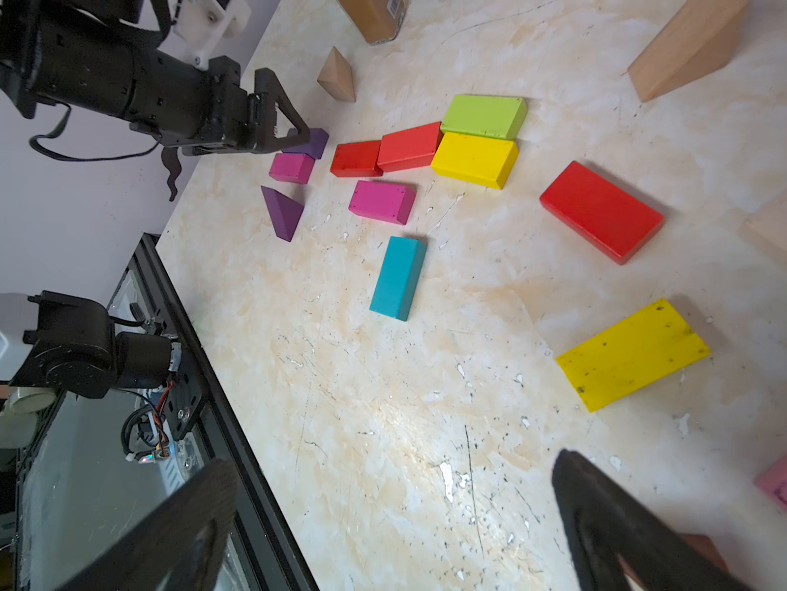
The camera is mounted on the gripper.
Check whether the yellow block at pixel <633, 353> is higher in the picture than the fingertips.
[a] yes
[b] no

a

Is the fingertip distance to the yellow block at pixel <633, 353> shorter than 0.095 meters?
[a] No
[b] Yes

a

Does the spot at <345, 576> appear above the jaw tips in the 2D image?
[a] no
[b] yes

a

